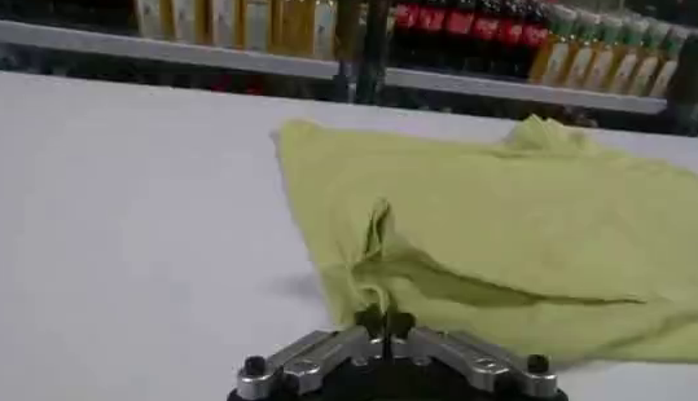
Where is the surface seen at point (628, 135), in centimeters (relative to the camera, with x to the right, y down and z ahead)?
(42.8, -10.0, 64.4)

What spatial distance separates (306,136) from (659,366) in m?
0.33

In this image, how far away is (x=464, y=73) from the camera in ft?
3.58

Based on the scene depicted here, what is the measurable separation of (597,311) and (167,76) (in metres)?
1.17

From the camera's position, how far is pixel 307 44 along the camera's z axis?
3.262 ft

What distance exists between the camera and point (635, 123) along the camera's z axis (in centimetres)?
134.5

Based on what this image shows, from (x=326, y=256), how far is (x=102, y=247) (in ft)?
0.42

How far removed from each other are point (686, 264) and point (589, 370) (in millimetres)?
185

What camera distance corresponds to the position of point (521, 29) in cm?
107.1

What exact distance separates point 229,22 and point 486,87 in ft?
2.10

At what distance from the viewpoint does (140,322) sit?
200mm

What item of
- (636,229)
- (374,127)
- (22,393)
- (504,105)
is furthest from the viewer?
(504,105)

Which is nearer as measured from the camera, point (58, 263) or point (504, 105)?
point (58, 263)

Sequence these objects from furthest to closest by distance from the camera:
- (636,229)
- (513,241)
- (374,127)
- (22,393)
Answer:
(374,127)
(636,229)
(513,241)
(22,393)

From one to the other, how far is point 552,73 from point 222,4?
849mm

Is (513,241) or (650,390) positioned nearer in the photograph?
(650,390)

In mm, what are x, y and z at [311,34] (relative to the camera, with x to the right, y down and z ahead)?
(-85, -378, 986)

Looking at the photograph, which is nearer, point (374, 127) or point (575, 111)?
point (374, 127)

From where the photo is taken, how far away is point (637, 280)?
11.64 inches

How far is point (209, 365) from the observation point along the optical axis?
0.19m

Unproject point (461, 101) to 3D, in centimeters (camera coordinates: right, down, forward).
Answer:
(35.1, -30.7, 133.3)

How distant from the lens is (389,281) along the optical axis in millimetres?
255

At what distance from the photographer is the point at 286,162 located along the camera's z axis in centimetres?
37.0
